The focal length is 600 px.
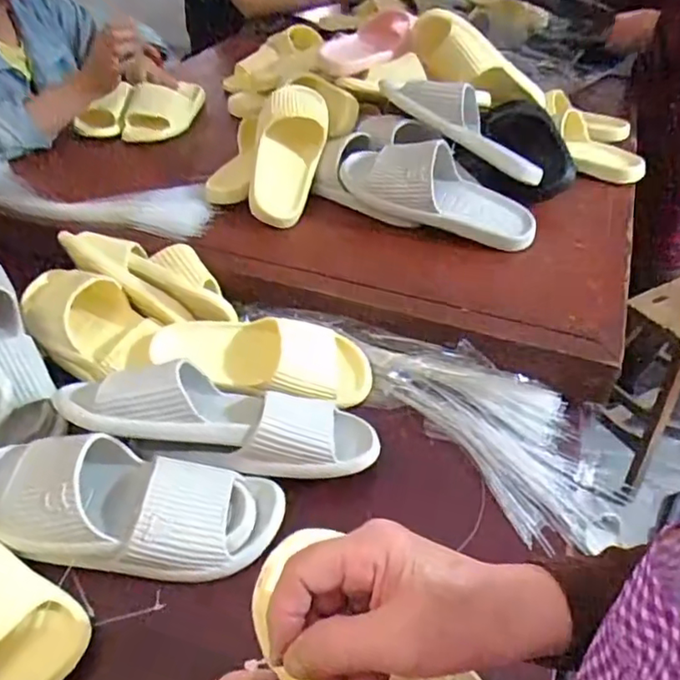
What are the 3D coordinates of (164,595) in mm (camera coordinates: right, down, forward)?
(-157, 229, 537)

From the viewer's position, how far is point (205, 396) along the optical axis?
0.65m

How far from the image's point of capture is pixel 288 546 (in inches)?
14.96

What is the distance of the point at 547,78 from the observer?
131.9 centimetres

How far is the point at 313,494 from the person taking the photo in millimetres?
605

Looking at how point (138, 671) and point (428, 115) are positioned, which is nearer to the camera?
point (138, 671)

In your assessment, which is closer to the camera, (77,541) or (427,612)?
(427,612)

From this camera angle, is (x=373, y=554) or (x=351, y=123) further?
(x=351, y=123)

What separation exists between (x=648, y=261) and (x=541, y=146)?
2.044 ft

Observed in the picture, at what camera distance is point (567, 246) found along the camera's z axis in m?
0.82

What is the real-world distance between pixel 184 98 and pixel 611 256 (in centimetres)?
78.9

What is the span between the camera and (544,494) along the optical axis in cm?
61.6

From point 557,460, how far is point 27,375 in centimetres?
58.3

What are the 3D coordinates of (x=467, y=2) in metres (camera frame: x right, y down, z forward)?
(0.297, -0.787, 1.399)

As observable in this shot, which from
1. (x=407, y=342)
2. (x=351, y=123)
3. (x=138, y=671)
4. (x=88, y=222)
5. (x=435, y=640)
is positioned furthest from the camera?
(x=351, y=123)

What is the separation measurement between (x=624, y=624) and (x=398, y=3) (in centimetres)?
163.0

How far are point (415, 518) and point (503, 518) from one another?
8.7 cm

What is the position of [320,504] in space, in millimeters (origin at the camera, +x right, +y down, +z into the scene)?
(-20, 165, 600)

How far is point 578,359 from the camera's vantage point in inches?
26.31

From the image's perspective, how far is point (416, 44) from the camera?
100.6 centimetres

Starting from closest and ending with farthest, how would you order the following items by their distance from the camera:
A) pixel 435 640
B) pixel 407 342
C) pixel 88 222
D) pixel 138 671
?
pixel 435 640, pixel 138 671, pixel 407 342, pixel 88 222

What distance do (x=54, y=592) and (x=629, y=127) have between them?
110.2cm

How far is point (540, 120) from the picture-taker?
88.4 centimetres
